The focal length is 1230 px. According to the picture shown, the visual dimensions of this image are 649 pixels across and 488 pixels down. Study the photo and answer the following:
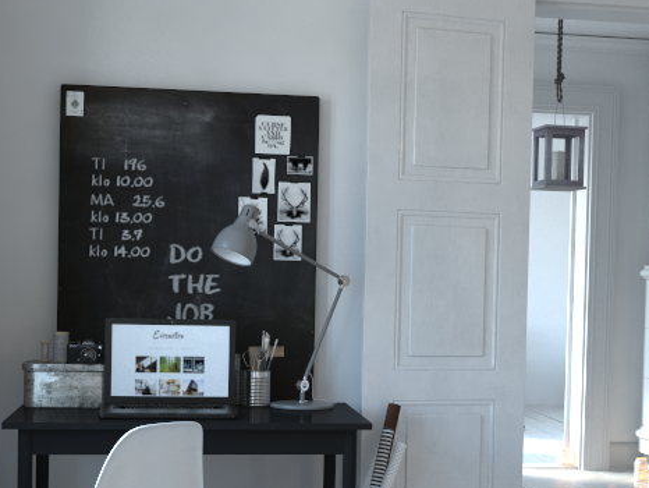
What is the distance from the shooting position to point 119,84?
184 inches

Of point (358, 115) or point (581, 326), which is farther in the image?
point (581, 326)

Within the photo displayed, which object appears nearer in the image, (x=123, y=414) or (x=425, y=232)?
(x=123, y=414)

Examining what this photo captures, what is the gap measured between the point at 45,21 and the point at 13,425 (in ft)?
5.24

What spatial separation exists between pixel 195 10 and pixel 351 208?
3.09 feet

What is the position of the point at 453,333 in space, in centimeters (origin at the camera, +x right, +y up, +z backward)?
(49, -34, -469)

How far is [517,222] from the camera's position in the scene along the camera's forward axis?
15.6 feet

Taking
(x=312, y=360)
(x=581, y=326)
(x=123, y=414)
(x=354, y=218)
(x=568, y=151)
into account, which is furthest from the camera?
(x=581, y=326)

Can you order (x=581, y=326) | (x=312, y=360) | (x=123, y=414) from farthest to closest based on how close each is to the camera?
(x=581, y=326) > (x=312, y=360) > (x=123, y=414)

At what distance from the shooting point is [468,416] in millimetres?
4698

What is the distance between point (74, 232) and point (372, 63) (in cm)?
126

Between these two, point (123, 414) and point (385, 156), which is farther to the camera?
point (385, 156)

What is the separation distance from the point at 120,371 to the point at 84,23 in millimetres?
1324

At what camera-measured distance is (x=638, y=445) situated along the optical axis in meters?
7.86

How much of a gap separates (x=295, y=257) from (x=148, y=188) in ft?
1.97

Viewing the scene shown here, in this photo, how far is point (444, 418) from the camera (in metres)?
4.67

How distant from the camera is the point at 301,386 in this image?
443 centimetres

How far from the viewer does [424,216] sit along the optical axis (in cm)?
467

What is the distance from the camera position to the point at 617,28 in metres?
7.70

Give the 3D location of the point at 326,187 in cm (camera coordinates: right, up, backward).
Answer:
(1, 22, -477)

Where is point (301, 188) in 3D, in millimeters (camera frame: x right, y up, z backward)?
(-85, 206, -4698)

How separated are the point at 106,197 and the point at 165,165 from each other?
9.6 inches

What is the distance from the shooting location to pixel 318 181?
4764 mm
